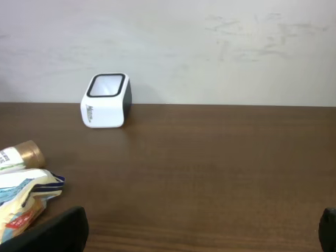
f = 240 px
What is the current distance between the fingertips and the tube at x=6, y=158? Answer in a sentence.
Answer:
From the end effector fingertips to the tube at x=6, y=158 it is 15.6 inches.
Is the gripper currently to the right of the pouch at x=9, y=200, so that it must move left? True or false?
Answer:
True
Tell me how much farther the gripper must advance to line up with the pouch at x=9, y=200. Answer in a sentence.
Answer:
In the gripper's forward direction, the gap from the tips to the pouch at x=9, y=200 measures 4.9 inches.
